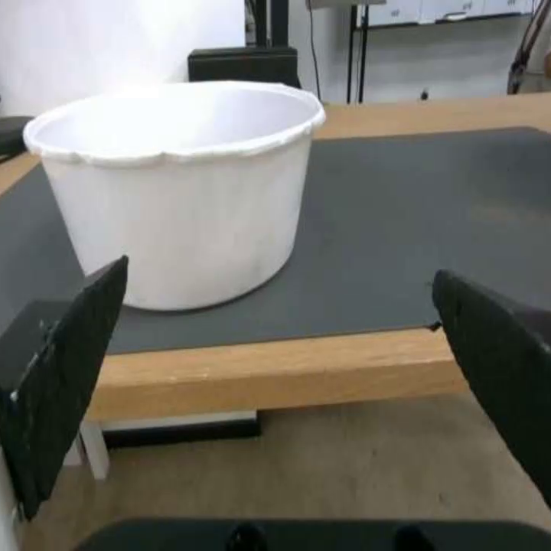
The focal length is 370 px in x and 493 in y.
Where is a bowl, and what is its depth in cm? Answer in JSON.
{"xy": [182, 191], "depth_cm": 22.0}
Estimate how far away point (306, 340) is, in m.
0.244
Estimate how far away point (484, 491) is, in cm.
100.1
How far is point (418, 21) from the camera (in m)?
2.653
